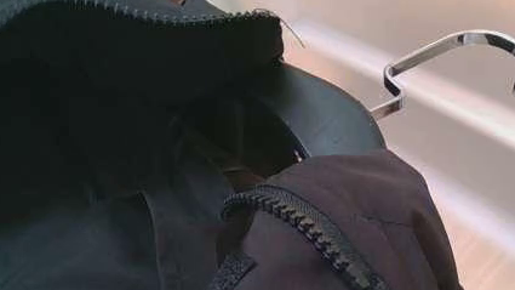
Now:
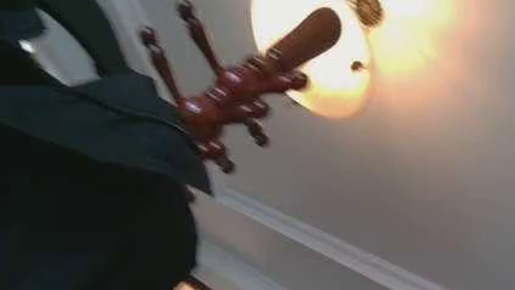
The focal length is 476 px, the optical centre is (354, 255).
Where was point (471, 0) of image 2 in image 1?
out of view
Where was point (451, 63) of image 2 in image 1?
out of view
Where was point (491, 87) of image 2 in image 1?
out of view
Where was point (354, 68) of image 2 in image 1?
out of view
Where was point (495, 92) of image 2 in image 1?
out of view
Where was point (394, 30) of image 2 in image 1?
out of view
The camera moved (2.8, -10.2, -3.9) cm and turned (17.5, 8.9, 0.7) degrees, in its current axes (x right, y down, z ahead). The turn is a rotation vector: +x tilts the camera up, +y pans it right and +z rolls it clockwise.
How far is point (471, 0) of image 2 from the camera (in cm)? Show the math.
Same point in image 1: out of view, so can't triangulate
Depth ≈ 163.8 cm
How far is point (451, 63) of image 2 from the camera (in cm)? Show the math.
Same point in image 1: out of view, so can't triangulate
Depth ≈ 186.2 cm
